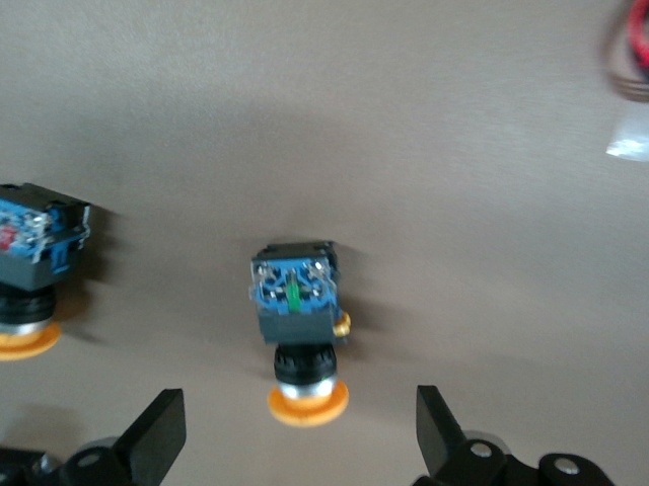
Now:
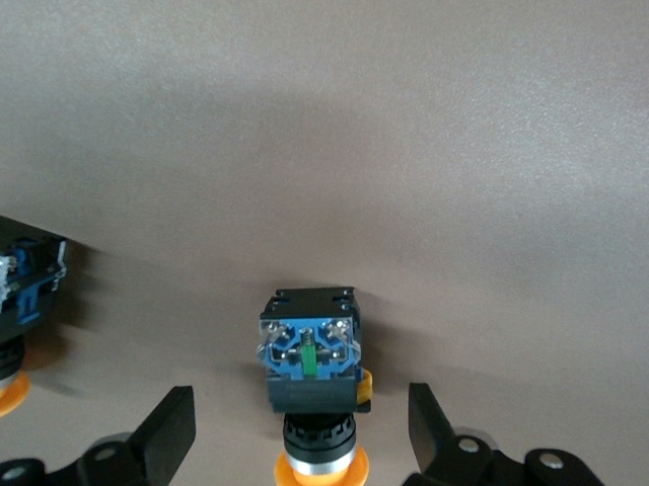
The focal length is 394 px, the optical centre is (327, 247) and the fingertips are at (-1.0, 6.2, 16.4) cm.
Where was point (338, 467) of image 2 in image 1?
[320, 392]
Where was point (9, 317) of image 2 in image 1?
[45, 266]
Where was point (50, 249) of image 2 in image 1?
[77, 211]
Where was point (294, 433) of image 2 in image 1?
[282, 362]
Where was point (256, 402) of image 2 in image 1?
[252, 346]
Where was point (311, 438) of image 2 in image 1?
[297, 366]
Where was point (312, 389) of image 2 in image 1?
[296, 322]
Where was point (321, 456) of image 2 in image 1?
[306, 381]
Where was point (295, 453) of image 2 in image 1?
[284, 378]
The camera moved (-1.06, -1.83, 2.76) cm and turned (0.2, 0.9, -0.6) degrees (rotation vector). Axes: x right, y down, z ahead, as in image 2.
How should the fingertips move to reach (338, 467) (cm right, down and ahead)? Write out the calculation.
Match in image 1: (320, 392)
Lens distortion: small
With the camera's turn undone = (320, 392) rotated by (-0.2, -0.9, 0.6) degrees = (312, 394)
Shift in y = 394 - 467 = -73 px
Pixels from centre = 394 - 247 = 147 px
Depth = (focal length * move down - pixels from centre * move ahead) / shift = (394 * (-1.83) - 147 * 2.76) / (-73) = (-721.02 - 405.72) / (-73) = -1126.74 / (-73) = 15.4 cm
Right of the camera = (x - centre x) * depth / focal length = (338 - 327) * 15.4 / 394 = 0.4 cm
Down from the camera = (y - centre y) * depth / focal length = (467 - 247) * 15.4 / 394 = 8.6 cm
Offset = (right, down, depth) - fingertips = (0.4, 8.6, 15.4) - (-1.0, 6.2, 16.4) = (1.4, 2.4, -1.0) cm
Between the fingers? no
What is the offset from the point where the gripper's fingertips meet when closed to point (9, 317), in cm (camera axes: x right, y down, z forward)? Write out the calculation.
Match in image 1: (45, 266)
Lens distortion: small
With the camera's turn undone = (45, 266) rotated by (-0.2, -0.9, 0.6) degrees = (35, 265)
Shift in y = 265 - 317 = -52 px
Pixels from centre = 265 - 247 = 18 px
Depth = (focal length * move down - pixels from centre * move ahead) / shift = (394 * (-1.83) - 18 * 2.76) / (-52) = (-721.02 - 49.68) / (-52) = -770.7 / (-52) = 14.8 cm
Right of the camera ~ -12.1 cm
Down from the camera ~ 2.7 cm
Offset = (right, down, depth) - fingertips = (-12.1, 2.7, 14.8) - (-1.0, 6.2, 16.4) = (-11.1, -3.5, -1.6) cm
Between the fingers? no
